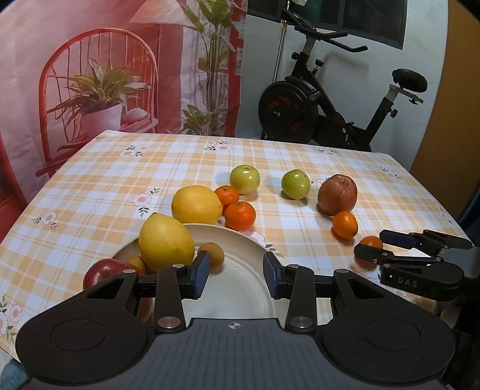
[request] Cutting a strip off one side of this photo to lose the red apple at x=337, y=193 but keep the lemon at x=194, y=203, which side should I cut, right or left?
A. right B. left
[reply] A. right
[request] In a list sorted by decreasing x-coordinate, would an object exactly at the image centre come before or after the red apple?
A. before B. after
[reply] B. after
